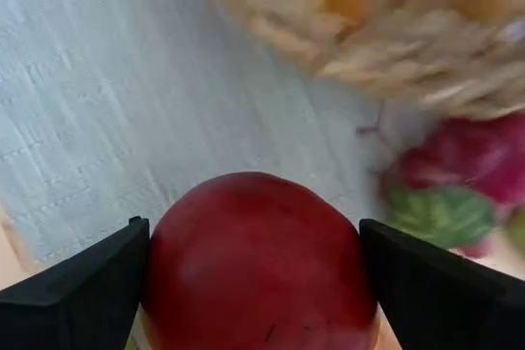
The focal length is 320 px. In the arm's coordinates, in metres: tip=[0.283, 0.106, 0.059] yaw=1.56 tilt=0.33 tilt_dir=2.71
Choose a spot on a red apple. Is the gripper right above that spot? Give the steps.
Red apple: pixel (256, 254)
Where the gripper would land: (259, 231)
Gap right in the picture ≈ -0.007 m
Gap up in the picture ≈ 0.000 m
Picture right, in the arm's axes = (cos(yaw), sin(yaw)) = (cos(1.56), sin(1.56)) = (0.011, 1.000)
Picture up, in the arm's axes = (-sin(yaw), cos(yaw)) = (-1.000, 0.011)
Move = gap right × picture right + gap up × picture up = -0.007 × (0.011, 1.000) + 0.000 × (-1.000, 0.011) = (0.000, -0.007) m
Goal = tip + move = (0.283, 0.106) + (0.000, -0.007) = (0.283, 0.099) m
Distance to move = √(0.000² + (-0.007)²) = 0.007 m
Lined up (within 0.02 m)? 0.007 < 0.02, so yes
